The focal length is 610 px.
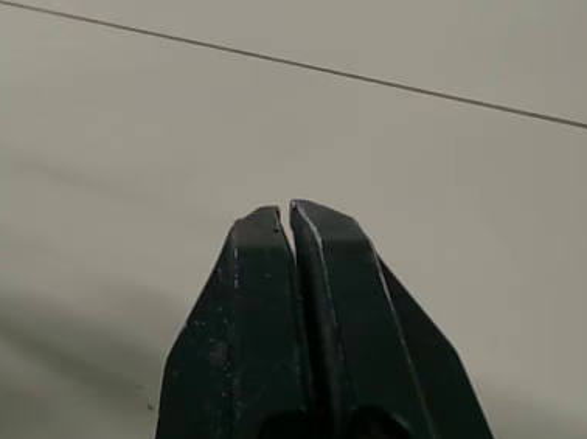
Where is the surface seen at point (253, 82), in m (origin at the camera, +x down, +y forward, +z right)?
(-0.066, 0.290, -0.019)

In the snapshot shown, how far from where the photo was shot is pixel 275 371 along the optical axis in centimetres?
6.3

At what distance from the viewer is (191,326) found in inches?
2.75

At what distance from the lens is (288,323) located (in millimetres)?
68

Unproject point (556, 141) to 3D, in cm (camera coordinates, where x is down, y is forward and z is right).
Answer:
(-2.9, 22.8, 9.5)

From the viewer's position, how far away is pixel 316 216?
89 mm

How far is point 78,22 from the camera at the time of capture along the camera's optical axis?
366mm

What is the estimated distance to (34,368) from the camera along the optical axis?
21.3cm

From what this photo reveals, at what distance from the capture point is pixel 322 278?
0.244ft

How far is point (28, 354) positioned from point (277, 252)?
0.569 feet

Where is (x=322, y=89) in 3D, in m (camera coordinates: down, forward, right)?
(-0.060, 0.275, 0.013)

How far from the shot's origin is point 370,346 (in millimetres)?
65

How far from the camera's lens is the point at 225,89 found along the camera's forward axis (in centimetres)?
29.1
